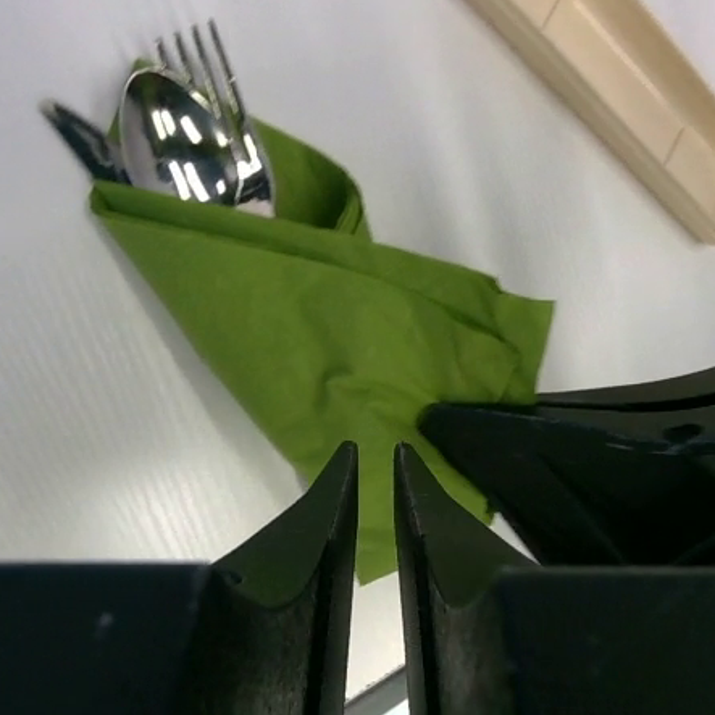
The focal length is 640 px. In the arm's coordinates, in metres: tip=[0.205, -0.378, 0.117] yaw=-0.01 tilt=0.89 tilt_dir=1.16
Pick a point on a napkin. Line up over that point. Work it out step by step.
Napkin: pixel (333, 331)
Where the gripper would land: (279, 426)
Error right in the picture ≈ 0.013 m
Error up in the picture ≈ 0.031 m
Picture right, in the arm's axes = (cos(yaw), sin(yaw)) = (cos(-0.01), sin(-0.01)) = (1.000, -0.010)
Picture up, in the arm's axes = (-sin(yaw), cos(yaw)) = (0.010, 1.000)
Move = error right × picture right + error up × picture up = 0.013 × (1.000, -0.010) + 0.031 × (0.010, 1.000) = (0.013, 0.031) m
New position = tip + move = (0.205, -0.378) + (0.013, 0.031) = (0.218, -0.347) m
Distance to move = √(0.013² + 0.031²) = 0.034 m
Lined up before the move (within 0.02 m)? 0.034 ≥ 0.02, so no
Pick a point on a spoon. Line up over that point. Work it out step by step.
Spoon: pixel (176, 146)
Where the gripper would land: (279, 426)
Error right in the picture ≈ -0.030 m
Error up in the picture ≈ 0.091 m
Picture right, in the arm's axes = (cos(yaw), sin(yaw)) = (cos(-0.01), sin(-0.01)) = (1.000, -0.010)
Picture up, in the arm's axes = (-sin(yaw), cos(yaw)) = (0.010, 1.000)
Move = error right × picture right + error up × picture up = -0.030 × (1.000, -0.010) + 0.091 × (0.010, 1.000) = (-0.029, 0.091) m
New position = tip + move = (0.205, -0.378) + (-0.029, 0.091) = (0.176, -0.287) m
Distance to move = √((-0.029)² + 0.091²) = 0.096 m
Lined up before the move (within 0.02 m)? 0.096 ≥ 0.02, so no
